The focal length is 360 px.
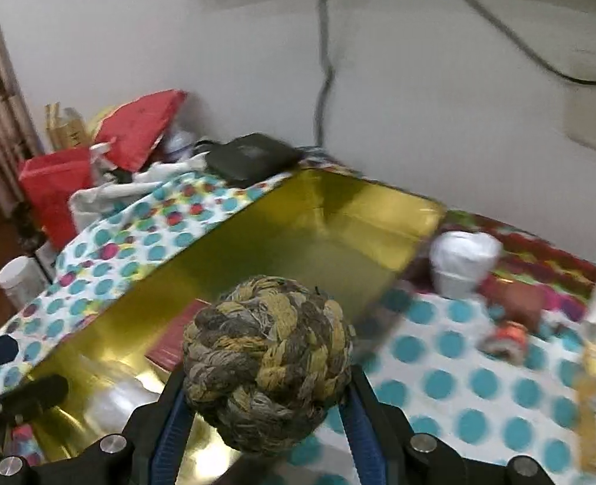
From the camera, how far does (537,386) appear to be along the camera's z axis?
0.656 feet

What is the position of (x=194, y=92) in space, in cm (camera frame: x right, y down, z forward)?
(-18.2, -27.7, 60.4)

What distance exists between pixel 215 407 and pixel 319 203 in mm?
312

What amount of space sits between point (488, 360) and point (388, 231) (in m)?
0.151

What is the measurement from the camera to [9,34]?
4.556 feet

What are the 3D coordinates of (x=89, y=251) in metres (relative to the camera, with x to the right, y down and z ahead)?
(-0.266, 0.006, 0.409)

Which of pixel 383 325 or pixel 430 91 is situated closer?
pixel 383 325

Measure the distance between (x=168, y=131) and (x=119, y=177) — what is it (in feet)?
0.401

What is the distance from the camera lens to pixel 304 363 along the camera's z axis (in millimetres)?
87

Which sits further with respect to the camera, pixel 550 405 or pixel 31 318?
pixel 31 318

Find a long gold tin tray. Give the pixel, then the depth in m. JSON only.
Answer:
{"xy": [345, 229], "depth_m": 0.356}

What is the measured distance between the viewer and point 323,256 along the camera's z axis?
0.331 metres

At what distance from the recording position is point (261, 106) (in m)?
0.520

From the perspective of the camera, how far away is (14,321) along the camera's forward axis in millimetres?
308

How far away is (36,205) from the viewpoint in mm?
475

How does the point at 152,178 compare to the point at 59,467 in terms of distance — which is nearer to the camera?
the point at 59,467

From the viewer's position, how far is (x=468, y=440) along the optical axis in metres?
0.182

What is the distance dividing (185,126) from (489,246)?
610 millimetres
